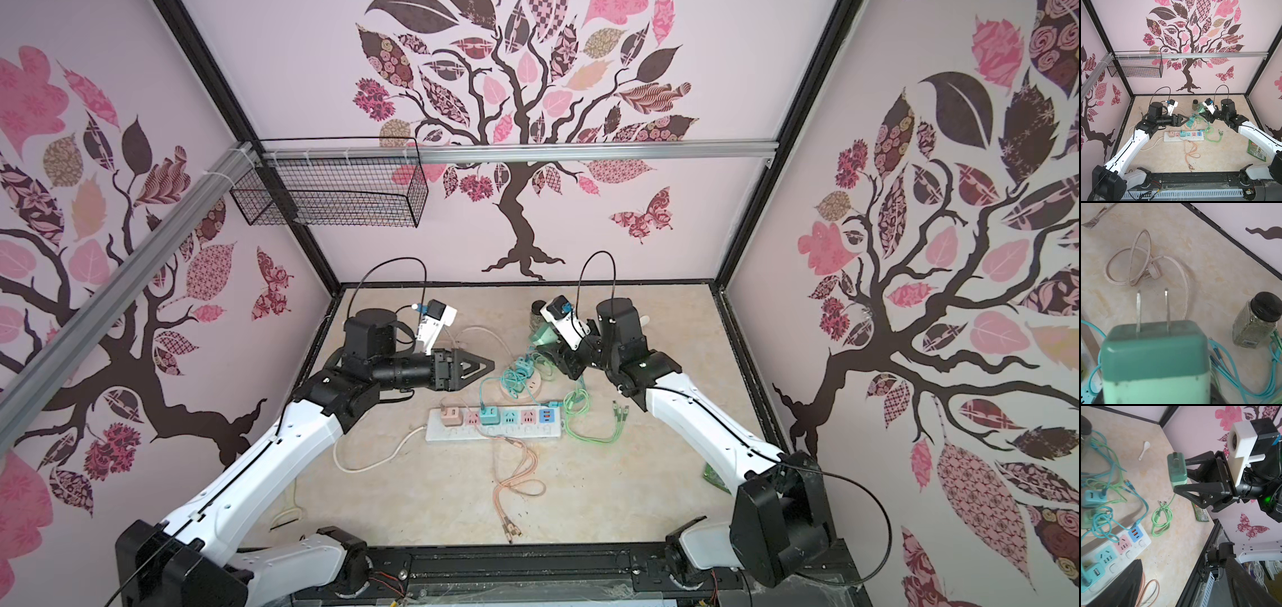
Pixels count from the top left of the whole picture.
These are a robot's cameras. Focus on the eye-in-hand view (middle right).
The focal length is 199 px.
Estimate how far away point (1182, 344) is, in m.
0.072
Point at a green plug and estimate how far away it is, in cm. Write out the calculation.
Pixel: (1156, 389)
Edge pixels: (1102, 378), (1210, 372)
Span in pixels = sqrt((1210 - 1102)^2 + (378 - 372)^2) = 108 px
Actual span ≈ 4.0 cm
Depth = focal length * actual span / span in pixels = 199 * 4.0 / 108 = 7.4 cm
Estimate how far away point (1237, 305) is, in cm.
41.4
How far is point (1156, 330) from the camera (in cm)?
8.1
